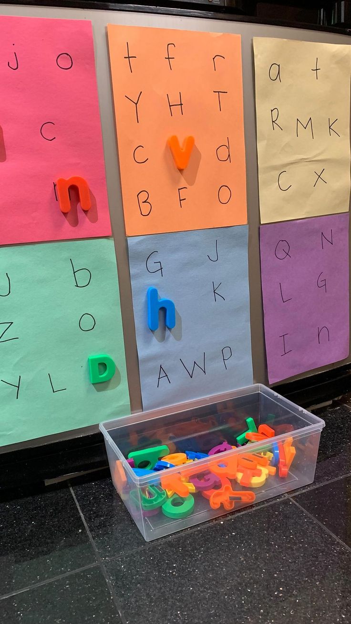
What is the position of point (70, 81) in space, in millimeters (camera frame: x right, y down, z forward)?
(-120, -263, 513)

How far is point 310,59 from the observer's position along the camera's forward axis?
64 cm

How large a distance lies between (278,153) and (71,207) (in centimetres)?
31

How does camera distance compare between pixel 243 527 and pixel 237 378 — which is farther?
pixel 237 378

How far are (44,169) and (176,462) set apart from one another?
0.41 meters

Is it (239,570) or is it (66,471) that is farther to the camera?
(66,471)

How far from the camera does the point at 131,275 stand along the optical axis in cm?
59

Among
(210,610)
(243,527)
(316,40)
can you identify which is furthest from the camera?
(316,40)

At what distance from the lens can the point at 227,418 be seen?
27.3 inches

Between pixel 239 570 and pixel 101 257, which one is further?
pixel 101 257

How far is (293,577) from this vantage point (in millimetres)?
454

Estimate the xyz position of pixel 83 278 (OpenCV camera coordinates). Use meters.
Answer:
(-0.11, -0.04, 0.56)

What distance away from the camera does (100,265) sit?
568 millimetres

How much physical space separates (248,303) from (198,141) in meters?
0.24

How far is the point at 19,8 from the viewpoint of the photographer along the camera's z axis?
481 mm

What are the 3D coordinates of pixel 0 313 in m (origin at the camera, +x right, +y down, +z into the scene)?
(-0.21, 0.00, 0.53)

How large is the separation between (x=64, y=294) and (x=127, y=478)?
0.24m

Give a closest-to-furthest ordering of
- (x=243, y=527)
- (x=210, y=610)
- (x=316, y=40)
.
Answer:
(x=210, y=610) < (x=243, y=527) < (x=316, y=40)

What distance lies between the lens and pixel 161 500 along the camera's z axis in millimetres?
536

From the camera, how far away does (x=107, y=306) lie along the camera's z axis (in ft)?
1.91

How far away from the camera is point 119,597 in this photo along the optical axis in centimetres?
44

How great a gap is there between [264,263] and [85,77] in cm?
35

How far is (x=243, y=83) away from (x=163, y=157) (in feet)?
0.52
